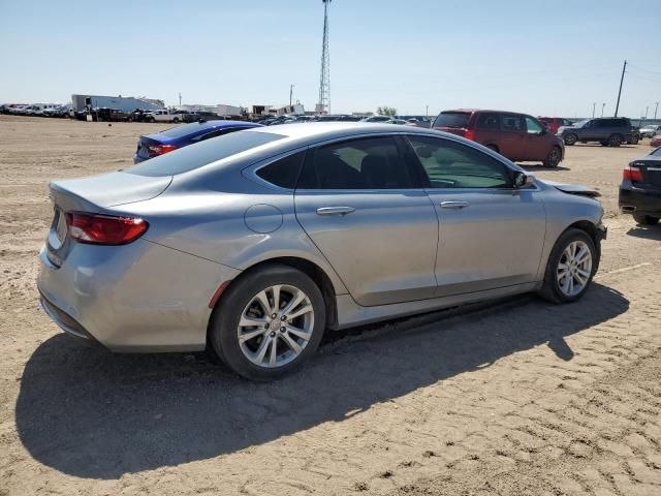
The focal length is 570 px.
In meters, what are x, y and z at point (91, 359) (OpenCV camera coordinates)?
(-1.61, 0.75, 3.80)

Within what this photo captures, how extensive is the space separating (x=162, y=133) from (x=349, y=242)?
7.37m

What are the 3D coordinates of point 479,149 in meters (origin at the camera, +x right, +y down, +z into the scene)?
(1.24, -0.82, 4.69)

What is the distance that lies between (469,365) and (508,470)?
46.3 inches

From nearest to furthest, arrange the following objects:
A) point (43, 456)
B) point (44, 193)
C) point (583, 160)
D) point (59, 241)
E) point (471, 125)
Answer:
point (43, 456) < point (59, 241) < point (44, 193) < point (471, 125) < point (583, 160)

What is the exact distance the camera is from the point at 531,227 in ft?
15.6

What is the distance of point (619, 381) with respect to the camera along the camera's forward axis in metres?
3.66

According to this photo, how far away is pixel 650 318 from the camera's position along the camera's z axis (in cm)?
484

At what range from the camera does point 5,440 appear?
9.50 ft

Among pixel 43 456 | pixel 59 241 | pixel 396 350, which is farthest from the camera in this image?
pixel 396 350

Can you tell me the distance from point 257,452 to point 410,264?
69.5 inches

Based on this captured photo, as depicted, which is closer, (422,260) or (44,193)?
(422,260)

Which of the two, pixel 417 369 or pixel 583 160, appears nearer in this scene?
pixel 417 369

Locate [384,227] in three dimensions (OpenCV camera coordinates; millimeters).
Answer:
(371, -138, 3875)

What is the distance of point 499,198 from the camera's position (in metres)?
4.61

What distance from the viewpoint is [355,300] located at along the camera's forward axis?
3.84 m

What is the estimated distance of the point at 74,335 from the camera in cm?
321

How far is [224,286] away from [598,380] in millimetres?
2465

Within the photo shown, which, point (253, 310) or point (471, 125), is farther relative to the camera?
point (471, 125)

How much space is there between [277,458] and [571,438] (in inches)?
61.4

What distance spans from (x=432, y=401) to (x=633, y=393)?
1.28m

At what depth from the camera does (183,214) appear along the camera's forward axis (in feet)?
10.5

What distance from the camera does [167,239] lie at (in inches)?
122
